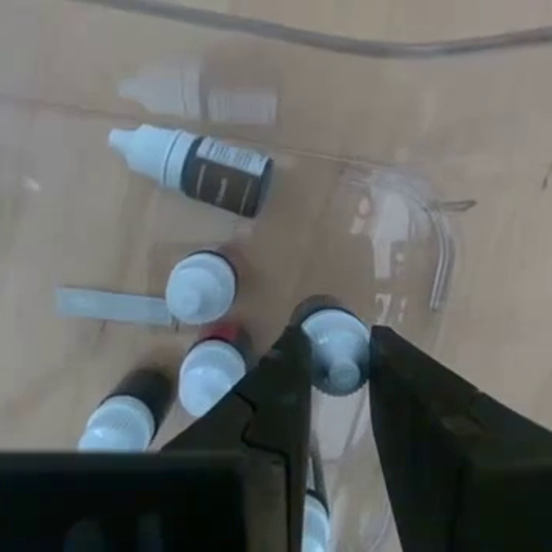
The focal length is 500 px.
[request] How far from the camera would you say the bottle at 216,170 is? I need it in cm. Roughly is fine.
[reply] It's 14cm away.
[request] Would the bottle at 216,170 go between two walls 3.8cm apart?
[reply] Yes
